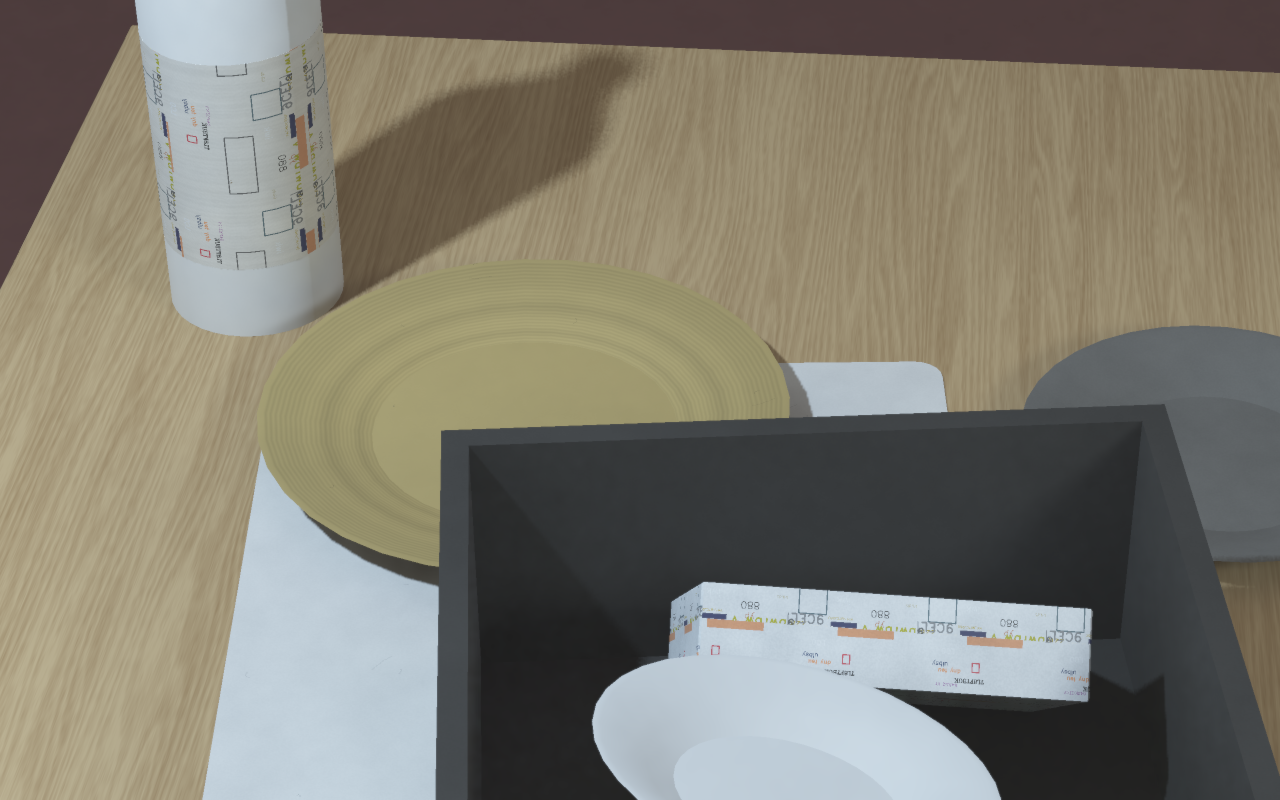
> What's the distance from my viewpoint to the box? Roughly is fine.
4 ft
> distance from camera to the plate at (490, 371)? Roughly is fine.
5 ft
